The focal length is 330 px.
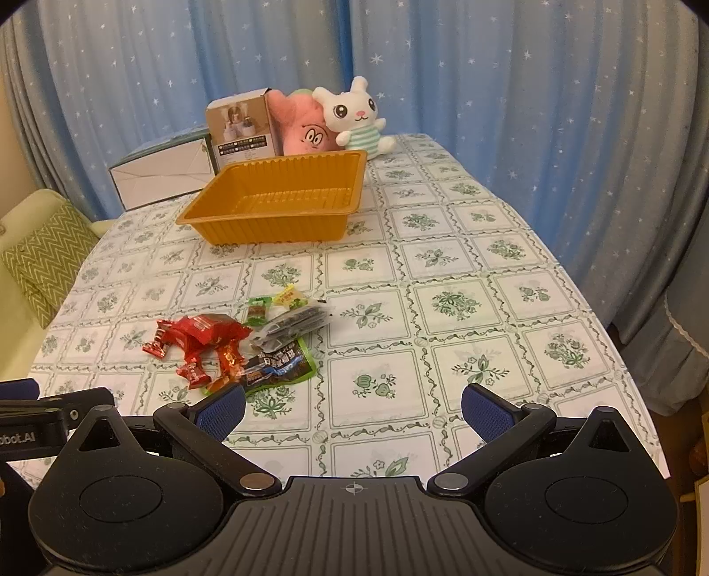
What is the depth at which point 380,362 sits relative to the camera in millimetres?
307

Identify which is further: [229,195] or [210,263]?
[229,195]

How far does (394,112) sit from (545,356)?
726mm

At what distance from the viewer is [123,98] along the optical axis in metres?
0.773

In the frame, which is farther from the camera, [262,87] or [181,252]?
[262,87]

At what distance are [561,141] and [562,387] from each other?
83.1cm

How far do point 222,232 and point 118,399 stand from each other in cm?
27.0

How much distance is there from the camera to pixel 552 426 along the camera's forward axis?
0.075m

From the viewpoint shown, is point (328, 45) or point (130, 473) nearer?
point (130, 473)

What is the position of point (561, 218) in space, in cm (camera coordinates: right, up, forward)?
(70.9, 30.0, 94.5)

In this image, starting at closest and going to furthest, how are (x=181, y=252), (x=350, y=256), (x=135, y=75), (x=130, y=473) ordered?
1. (x=130, y=473)
2. (x=350, y=256)
3. (x=181, y=252)
4. (x=135, y=75)

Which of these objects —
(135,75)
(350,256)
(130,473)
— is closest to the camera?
(130,473)

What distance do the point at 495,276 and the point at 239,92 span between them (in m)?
0.877

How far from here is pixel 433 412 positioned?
0.265 metres

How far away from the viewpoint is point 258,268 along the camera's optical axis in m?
0.428

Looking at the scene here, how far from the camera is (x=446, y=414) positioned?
26.2 centimetres

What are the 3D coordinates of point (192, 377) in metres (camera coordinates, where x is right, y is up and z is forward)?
(-0.159, -0.070, 0.293)

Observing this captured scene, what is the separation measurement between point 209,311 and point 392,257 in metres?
0.239

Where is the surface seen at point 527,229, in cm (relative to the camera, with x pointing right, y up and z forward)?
(25.9, 11.4, 43.8)

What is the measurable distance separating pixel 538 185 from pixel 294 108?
2.333 feet

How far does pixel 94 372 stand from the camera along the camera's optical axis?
0.321 metres

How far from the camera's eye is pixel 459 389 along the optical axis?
27.7 cm

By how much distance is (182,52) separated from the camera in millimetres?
669
